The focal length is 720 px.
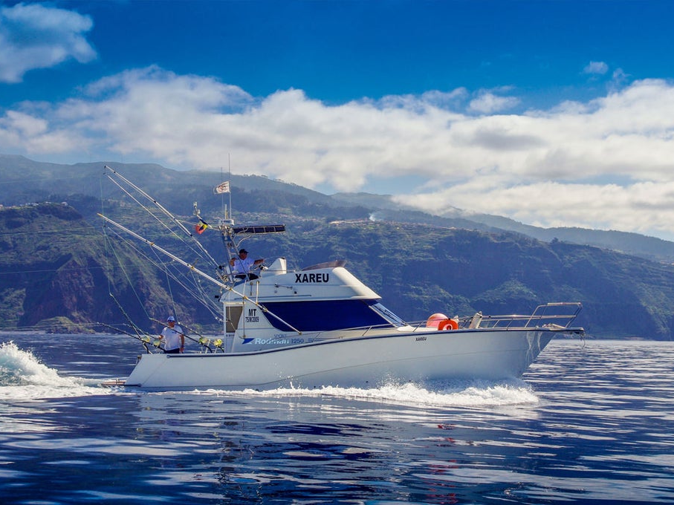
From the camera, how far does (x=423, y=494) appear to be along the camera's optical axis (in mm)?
9839

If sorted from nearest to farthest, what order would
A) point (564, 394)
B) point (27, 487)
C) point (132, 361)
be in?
point (27, 487), point (564, 394), point (132, 361)

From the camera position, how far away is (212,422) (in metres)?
16.3

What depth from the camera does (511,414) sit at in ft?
61.0

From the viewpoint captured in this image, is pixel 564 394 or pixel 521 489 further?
pixel 564 394

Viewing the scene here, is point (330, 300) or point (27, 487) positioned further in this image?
point (330, 300)

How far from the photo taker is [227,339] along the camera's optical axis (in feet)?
83.1

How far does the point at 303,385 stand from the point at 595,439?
9.73 m

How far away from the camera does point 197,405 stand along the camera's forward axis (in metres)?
19.7

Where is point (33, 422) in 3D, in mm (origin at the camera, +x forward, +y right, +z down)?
(15469, -6553, 3663)

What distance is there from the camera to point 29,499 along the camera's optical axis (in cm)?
894

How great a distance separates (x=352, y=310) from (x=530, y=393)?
6.24 meters

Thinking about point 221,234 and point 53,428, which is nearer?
point 53,428

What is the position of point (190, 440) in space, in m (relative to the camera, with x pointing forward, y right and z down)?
(13.79, -2.82, 3.61)

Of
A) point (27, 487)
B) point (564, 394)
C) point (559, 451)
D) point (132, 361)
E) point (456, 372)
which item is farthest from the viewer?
point (132, 361)

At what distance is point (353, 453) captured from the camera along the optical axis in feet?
41.5

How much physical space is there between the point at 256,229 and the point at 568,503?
58.2 ft

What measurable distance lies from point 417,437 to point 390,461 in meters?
2.70

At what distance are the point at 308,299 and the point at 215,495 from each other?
14.8 m

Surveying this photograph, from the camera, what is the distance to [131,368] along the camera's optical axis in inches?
1443

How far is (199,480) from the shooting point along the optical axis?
404 inches

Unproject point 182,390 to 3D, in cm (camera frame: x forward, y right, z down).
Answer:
(2386, -515, 459)

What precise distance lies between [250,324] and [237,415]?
747 cm
